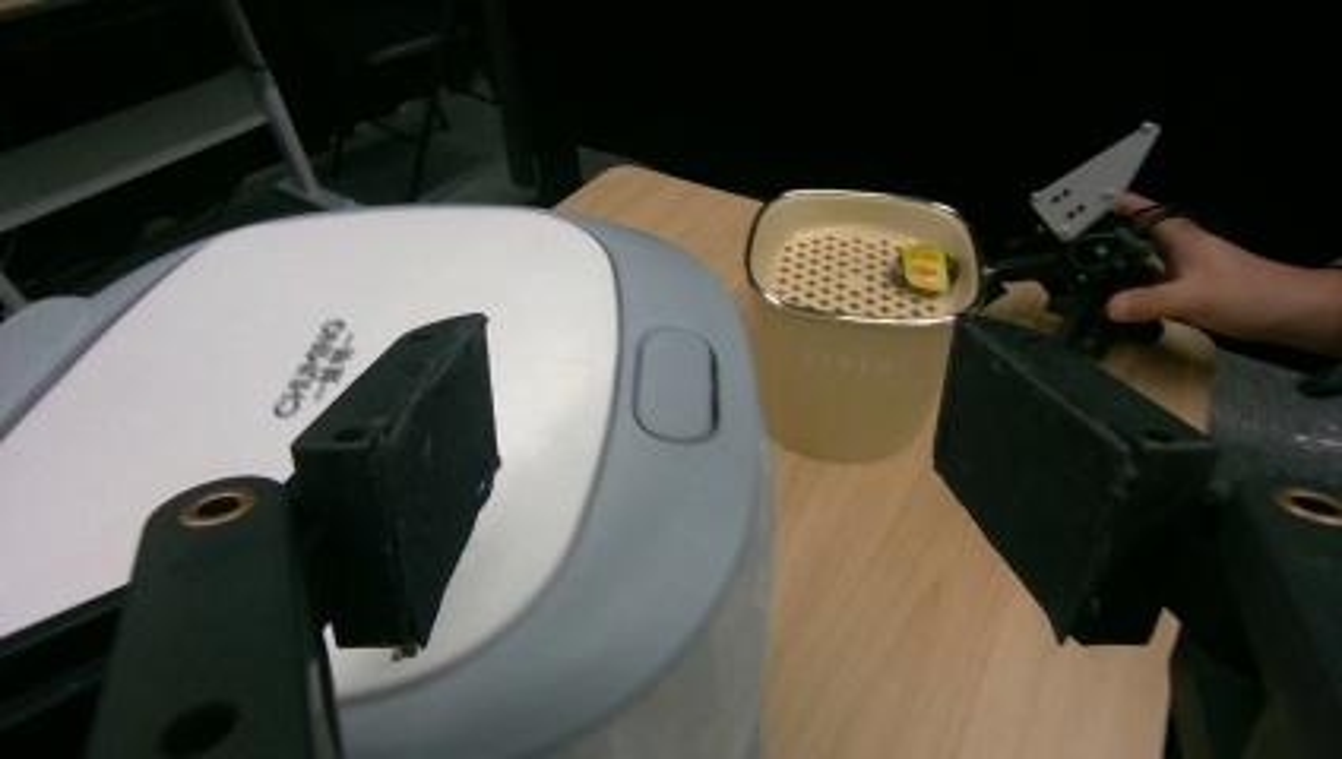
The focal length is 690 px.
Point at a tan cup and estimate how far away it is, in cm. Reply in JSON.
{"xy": [849, 330], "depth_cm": 38.7}
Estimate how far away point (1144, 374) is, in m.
0.523
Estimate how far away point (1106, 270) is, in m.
0.474
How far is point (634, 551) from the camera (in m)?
0.142
